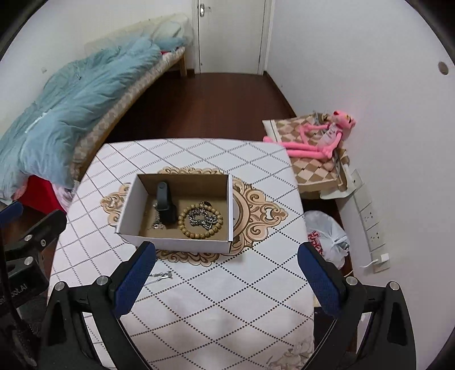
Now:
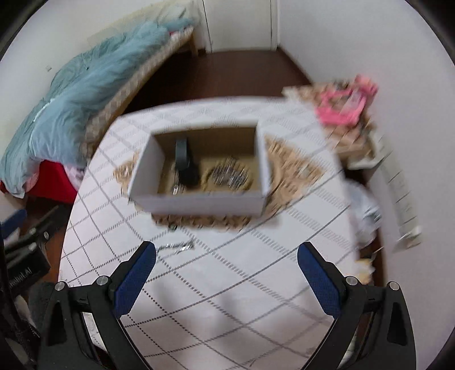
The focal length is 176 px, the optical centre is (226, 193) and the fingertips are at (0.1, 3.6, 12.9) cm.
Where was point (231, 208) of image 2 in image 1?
[202, 249]
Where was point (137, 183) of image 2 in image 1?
[124, 222]
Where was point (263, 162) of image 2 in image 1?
[230, 213]
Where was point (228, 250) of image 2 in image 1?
[200, 281]
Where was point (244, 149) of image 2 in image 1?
[218, 193]
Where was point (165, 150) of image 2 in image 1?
[148, 190]
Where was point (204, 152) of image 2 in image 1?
[182, 193]
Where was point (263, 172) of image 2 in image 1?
[229, 222]
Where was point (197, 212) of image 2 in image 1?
[174, 249]
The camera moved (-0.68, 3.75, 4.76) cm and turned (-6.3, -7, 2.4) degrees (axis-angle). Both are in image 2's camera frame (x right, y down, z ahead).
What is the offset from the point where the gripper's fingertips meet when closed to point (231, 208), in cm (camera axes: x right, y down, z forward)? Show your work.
In image 1: (202, 249)
Lens distortion: too large to triangulate
Depth ≈ 22.9 cm
Right of the camera = (x − centre x) × depth ÷ focal length = (231 − 226) × 22.9 ÷ 176 = 0.7 cm
Down from the camera = (y − centre y) × depth ÷ focal length = (208 − 193) × 22.9 ÷ 176 = 2.0 cm
Offset = (right, down, depth) − fingertips = (0.7, 2.0, 22.9) − (0.1, 3.6, 12.9) = (0.6, -1.6, 10.0) cm
Between the fingers? no
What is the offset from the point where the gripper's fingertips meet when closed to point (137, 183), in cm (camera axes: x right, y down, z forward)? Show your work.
In image 1: (124, 222)
Lens distortion: too large to triangulate
Depth ≈ 22.9 cm
Right of the camera ≈ -12.7 cm
Down from the camera ≈ -1.5 cm
Offset = (right, down, depth) − fingertips = (-12.7, -1.5, 22.9) − (0.1, 3.6, 12.9) = (-12.8, -5.1, 10.0) cm
Between the fingers? no
